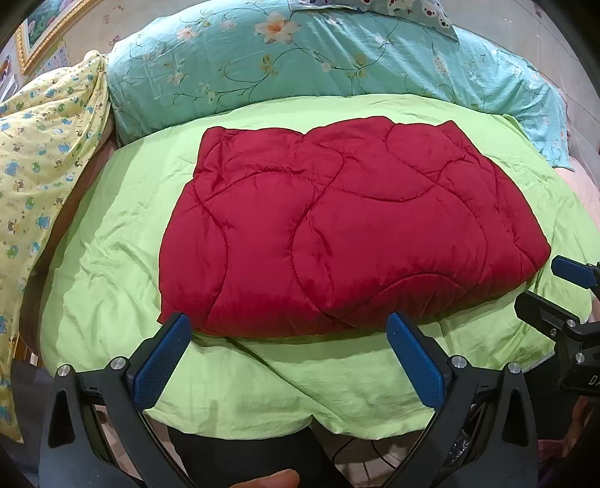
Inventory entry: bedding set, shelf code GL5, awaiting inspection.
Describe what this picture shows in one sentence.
A folded red quilted item lies on a light green sheet, with teal floral bedding behind it, yellow printed fabric to the left, and black and blue gripper jaws in the foreground.
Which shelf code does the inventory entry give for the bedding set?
The shelf code given for the bedding set is GL5.
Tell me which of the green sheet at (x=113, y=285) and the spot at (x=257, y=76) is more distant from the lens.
spot at (x=257, y=76)
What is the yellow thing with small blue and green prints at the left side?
A printed cloth or blanket
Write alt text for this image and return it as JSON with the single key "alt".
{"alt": "Folded red quilted item on a bed with a light green sheet, seen from above with gripper jaws at the bottom"}
